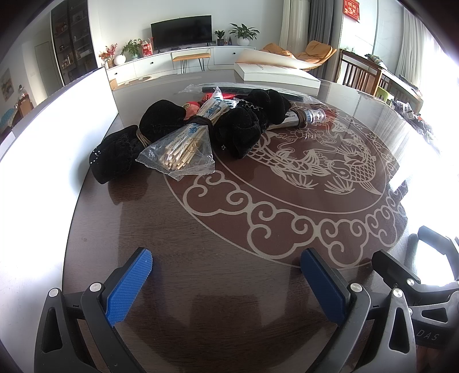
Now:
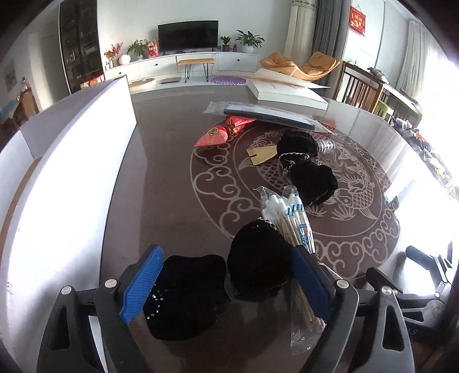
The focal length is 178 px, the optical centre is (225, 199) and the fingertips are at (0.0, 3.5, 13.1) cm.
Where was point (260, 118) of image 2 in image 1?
[241, 93]
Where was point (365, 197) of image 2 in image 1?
[365, 170]
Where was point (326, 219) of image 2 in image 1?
[317, 192]
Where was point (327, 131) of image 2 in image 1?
[317, 102]
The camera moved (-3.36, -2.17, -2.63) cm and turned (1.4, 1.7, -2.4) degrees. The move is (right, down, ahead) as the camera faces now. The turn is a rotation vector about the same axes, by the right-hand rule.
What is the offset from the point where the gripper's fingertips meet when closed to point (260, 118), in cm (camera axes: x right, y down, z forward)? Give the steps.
In image 1: (241, 93)
Lens distortion: too large to triangulate
Depth by eye: about 25.8 cm
Right of the camera: about 5.7 cm
Down from the camera: about -12.8 cm
From the fingertips = (right, down, depth) - fingertips = (5.7, -12.8, 25.8) - (0.0, 3.5, 13.1) = (5.7, -16.3, 12.7) cm
Between the fingers? no
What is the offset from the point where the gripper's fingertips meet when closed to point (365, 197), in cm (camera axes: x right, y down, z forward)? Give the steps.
In image 1: (365, 170)
Lens distortion: too large to triangulate
Depth by eye: about 20.2 cm
Right of the camera: about 20.7 cm
Down from the camera: about -0.3 cm
From the fingertips = (right, down, depth) - fingertips = (20.7, -0.3, 20.2) - (0.0, 3.5, 13.1) = (20.7, -3.8, 7.1) cm
Between the fingers? no
